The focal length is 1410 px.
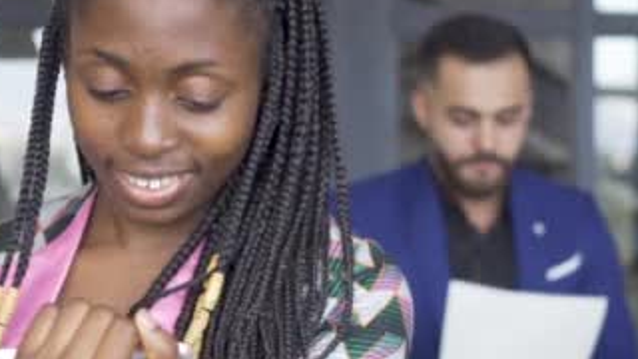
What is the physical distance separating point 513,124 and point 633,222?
4.05 ft

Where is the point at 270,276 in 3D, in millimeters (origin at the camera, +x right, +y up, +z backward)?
(-40, -78, -1141)

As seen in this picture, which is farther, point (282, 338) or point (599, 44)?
point (599, 44)

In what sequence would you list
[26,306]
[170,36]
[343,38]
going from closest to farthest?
[170,36], [26,306], [343,38]

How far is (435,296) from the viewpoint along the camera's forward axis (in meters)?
2.55

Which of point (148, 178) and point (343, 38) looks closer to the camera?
point (148, 178)

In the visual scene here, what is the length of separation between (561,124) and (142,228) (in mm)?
2453

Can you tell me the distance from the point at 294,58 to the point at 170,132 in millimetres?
149

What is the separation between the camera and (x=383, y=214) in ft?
8.69

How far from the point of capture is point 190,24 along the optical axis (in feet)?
3.41

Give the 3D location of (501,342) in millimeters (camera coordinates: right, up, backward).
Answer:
(260, -232, -2001)

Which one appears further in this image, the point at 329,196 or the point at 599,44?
the point at 599,44

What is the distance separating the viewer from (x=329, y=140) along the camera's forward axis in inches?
47.3

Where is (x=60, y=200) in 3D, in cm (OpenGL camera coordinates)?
(-24, -2, -133)

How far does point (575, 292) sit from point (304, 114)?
1.59 meters

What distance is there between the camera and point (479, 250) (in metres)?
2.73

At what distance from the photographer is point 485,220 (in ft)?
8.98

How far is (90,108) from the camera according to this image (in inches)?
42.1

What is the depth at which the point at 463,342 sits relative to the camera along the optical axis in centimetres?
201

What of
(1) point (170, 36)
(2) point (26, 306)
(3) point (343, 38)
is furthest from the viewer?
(3) point (343, 38)

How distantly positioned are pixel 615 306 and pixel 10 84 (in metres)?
1.60

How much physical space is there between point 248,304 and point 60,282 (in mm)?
195

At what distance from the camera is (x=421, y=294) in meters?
2.56
